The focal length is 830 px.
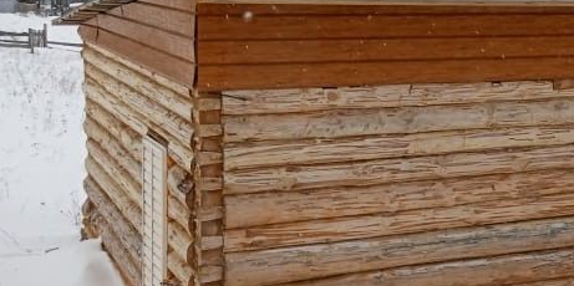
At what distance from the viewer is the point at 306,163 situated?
6.85 meters

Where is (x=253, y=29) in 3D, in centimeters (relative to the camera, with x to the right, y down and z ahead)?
(-26, -89, 651)

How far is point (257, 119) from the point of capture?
6.66 metres

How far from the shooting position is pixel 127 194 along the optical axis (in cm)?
959

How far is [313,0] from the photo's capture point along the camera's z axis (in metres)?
6.03

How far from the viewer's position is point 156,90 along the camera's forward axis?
8.05m

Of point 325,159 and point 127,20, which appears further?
point 127,20

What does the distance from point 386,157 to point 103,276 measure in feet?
14.5

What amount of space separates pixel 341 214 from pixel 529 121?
77.2 inches

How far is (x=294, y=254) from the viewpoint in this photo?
273 inches

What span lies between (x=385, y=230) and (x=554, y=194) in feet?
5.75

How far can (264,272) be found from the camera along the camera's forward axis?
687cm

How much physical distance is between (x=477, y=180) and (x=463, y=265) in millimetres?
778

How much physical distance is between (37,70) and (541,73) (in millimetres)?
23682

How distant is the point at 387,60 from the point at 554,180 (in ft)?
6.87

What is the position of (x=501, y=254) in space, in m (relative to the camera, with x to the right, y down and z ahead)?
(1.98, 1.03, 7.50)

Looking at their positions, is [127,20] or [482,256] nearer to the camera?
[482,256]

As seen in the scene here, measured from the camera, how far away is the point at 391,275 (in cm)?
721

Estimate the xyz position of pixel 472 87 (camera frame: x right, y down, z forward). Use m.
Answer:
(1.63, -0.49, 7.15)

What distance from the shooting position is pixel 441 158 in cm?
720

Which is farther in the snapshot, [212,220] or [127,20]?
[127,20]
